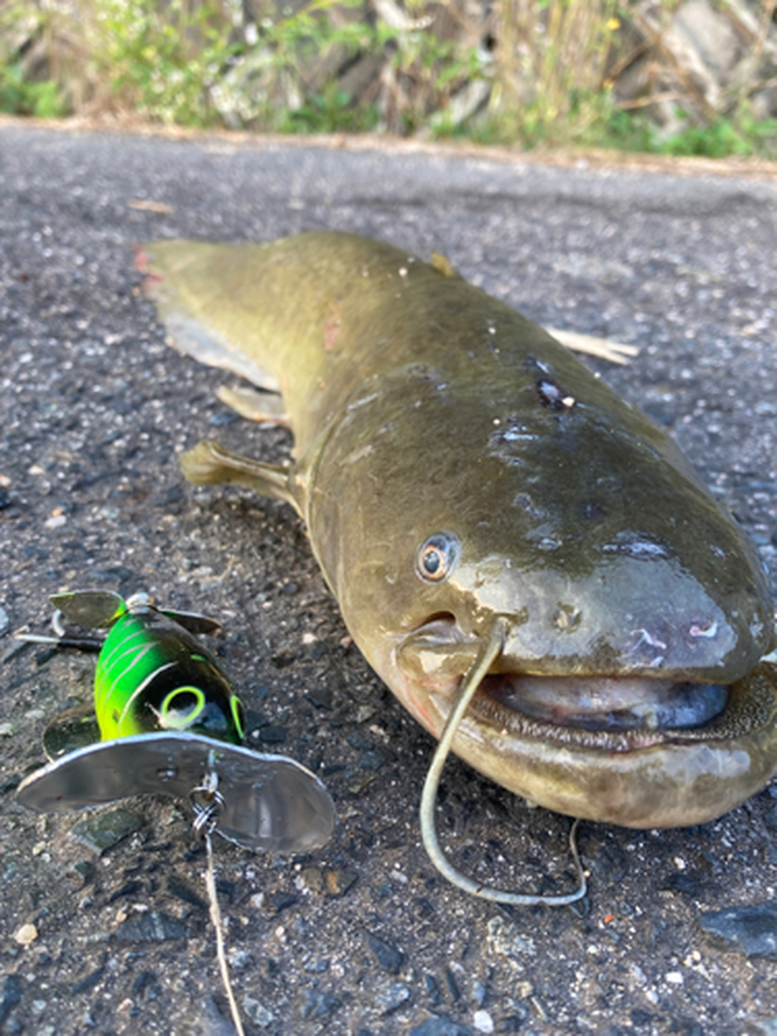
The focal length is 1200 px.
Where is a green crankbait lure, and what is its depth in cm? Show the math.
Position in the image: (170, 732)
Edges: (30, 637), (315, 848)
Apparent size = √((315 - 30)² + (848 - 637)²) = 355 px
True size ≈ 6.3 cm
Distance from the camera = focal length · true size / apparent size = 1200 · 6.3 / 355 = 21.3 cm
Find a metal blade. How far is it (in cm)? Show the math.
Position in the image: (183, 767)
Edges: (25, 780), (332, 809)
Apparent size = √((332 - 25)² + (809 - 780)²) = 308 px
True size ≈ 5.3 cm
Distance from the camera = focal length · true size / apparent size = 1200 · 5.3 / 308 = 20.6 cm
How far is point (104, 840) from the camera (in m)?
0.23
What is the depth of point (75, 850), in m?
0.23
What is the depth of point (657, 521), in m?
0.22
